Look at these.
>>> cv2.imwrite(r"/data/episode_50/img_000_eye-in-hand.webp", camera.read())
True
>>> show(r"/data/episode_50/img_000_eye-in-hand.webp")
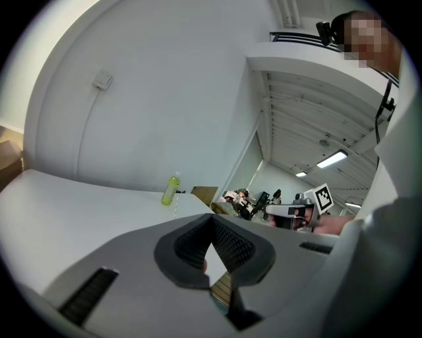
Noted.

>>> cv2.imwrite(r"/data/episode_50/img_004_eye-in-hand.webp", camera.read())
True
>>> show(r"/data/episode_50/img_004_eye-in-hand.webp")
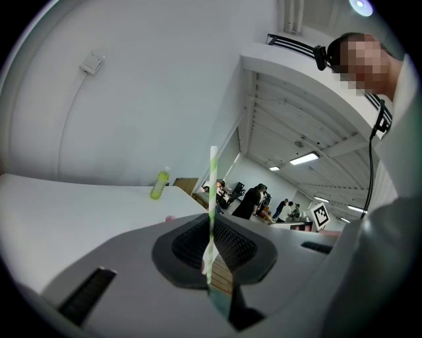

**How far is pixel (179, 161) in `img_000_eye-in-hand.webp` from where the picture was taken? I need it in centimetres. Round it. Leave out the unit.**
81

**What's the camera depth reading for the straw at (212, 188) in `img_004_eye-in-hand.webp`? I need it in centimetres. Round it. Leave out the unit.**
10

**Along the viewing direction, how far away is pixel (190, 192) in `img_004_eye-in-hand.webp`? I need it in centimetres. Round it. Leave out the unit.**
165

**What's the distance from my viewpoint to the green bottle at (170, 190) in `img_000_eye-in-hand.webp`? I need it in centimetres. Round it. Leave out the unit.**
52

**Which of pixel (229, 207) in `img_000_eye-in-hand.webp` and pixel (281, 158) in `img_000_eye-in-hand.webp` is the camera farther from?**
pixel (281, 158) in `img_000_eye-in-hand.webp`

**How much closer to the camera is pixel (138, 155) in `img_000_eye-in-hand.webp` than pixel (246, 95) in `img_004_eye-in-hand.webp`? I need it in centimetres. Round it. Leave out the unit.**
86

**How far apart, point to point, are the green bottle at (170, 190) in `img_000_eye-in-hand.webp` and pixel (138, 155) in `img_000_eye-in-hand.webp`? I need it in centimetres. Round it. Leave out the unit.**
30

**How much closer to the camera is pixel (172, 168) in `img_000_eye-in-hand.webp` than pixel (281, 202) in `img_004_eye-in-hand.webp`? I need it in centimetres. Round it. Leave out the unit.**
358

